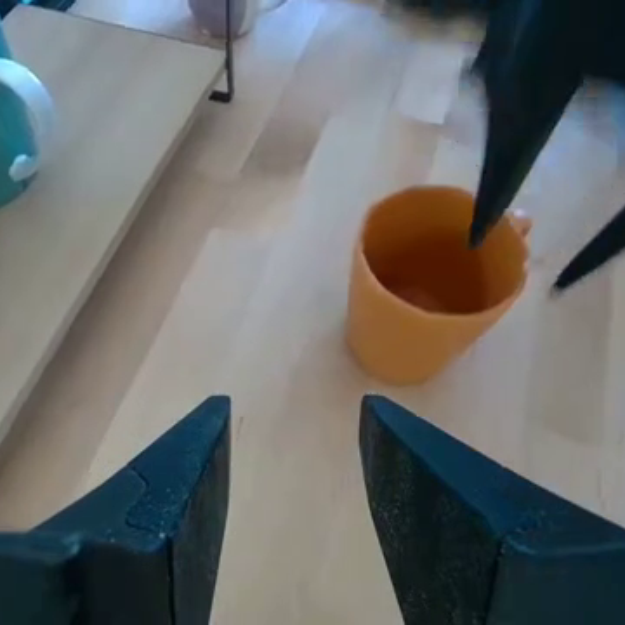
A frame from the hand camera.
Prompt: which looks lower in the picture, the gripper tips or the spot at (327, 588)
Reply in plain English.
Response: In the picture, the spot at (327, 588) appears lower than the gripper tips.

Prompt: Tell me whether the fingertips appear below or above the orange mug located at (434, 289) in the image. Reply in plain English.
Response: In the image, the fingertips are below the orange mug located at (434, 289).

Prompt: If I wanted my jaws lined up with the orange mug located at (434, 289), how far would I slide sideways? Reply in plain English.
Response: The horizontal offset in the image from the tool tip to the orange mug located at (434, 289) is 11.5 cm right.

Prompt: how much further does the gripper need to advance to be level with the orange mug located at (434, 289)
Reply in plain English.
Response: In the pointing direction, the distance still to close between the jaws and the orange mug located at (434, 289) is 25.4 cm.

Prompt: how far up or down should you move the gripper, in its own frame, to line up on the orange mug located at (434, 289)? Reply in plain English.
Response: For the arm to point straight at the orange mug located at (434, 289), its up/down shift in the end effector's frame is 5.1 cm down.

